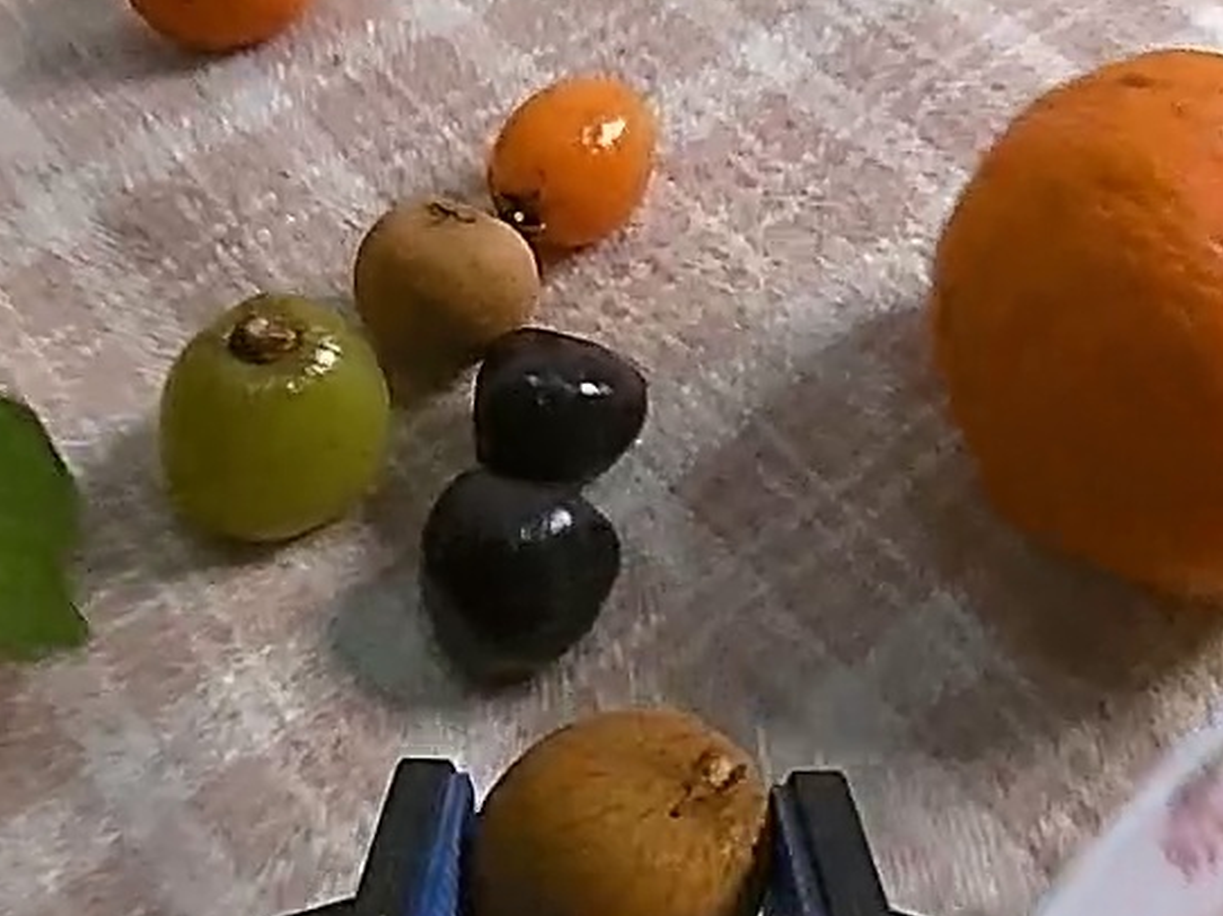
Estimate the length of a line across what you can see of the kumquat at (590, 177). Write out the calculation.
True size: about 2.5 cm
Edge pixels: (529, 98), (627, 224)
Size in the image = sqrt((627 - 529)^2 + (224 - 98)^2) = 160 px
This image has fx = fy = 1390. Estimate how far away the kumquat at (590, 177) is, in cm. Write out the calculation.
Depth = focal length * true size / size in the image = 1390 * 2.5 / 160 = 21.7 cm
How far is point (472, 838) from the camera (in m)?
0.115
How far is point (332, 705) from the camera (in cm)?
17.8
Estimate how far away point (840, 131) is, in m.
0.232
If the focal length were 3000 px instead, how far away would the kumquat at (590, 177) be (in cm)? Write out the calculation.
Depth = focal length * true size / size in the image = 3000 * 2.5 / 160 = 46.9 cm
